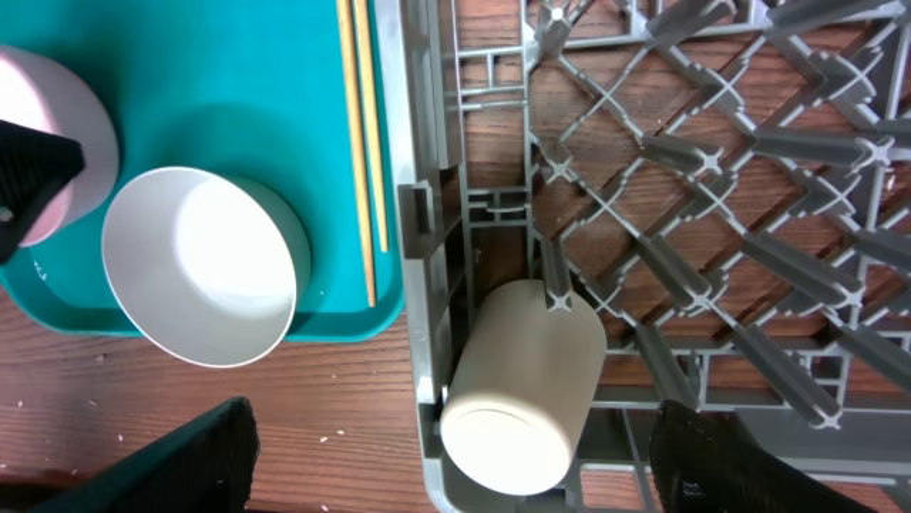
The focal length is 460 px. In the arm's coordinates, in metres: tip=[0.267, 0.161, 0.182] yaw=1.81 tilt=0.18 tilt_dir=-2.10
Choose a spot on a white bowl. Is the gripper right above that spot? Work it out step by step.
White bowl: pixel (204, 240)
Going straight down, the gripper lands at: (494, 226)
Error right in the image ≈ -0.189 m
Error up in the image ≈ -0.020 m
Image right, in the arm's axes = (cos(yaw), sin(yaw)) = (cos(1.81), sin(1.81)) = (-0.237, 0.972)
Image up, in the arm's axes = (-sin(yaw), cos(yaw)) = (-0.972, -0.237)
Move = error right × image right + error up × image up = -0.189 × (-0.237, 0.972) + (-0.020) × (-0.972, -0.237) = (0.064, -0.179) m
Goal = tip + move = (0.267, 0.161) + (0.064, -0.179) = (0.331, -0.018) m
Length of the move = √(0.064² + (-0.179)²) = 0.190 m
Lined up (within 0.02 m)? 0.190 ≥ 0.02, so no
